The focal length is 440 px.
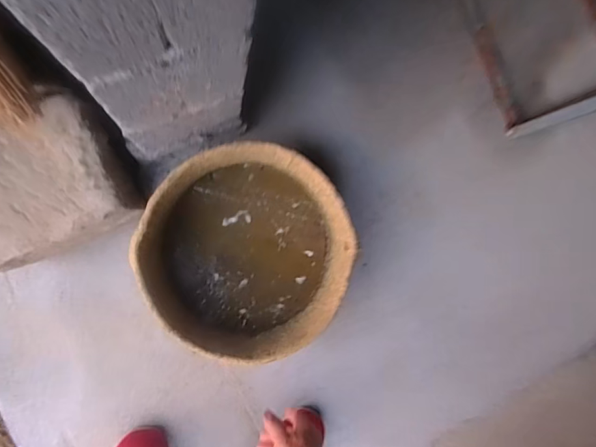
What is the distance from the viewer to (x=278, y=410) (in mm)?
889

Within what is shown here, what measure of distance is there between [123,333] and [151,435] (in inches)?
7.77

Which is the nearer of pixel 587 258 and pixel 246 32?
pixel 246 32

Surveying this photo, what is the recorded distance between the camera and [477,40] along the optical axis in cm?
95.9

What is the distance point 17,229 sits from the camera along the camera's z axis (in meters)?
0.71

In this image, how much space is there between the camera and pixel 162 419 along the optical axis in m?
0.88

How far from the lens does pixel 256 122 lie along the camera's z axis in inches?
34.67

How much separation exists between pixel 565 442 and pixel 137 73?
3.710ft

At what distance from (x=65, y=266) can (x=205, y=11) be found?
2.202 feet

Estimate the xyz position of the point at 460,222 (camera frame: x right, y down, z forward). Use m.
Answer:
(0.377, -0.002, 0.998)

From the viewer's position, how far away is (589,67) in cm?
96.6

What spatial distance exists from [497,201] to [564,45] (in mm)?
389

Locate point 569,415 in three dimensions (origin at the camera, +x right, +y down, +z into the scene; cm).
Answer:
(62.3, 43.9, 97.7)

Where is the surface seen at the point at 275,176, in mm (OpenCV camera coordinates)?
(-41, -91, 859)

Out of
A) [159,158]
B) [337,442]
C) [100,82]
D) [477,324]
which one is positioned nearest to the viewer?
[100,82]

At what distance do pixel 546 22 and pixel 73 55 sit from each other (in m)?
1.03

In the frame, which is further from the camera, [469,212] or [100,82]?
[469,212]

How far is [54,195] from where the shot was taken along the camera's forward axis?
71.7cm

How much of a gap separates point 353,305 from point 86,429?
560mm

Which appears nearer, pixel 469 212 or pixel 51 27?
pixel 51 27

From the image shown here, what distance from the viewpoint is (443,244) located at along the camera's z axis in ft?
3.25

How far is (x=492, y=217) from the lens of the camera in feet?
3.29

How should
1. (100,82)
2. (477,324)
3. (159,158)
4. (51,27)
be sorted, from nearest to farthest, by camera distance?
(51,27) → (100,82) → (159,158) → (477,324)
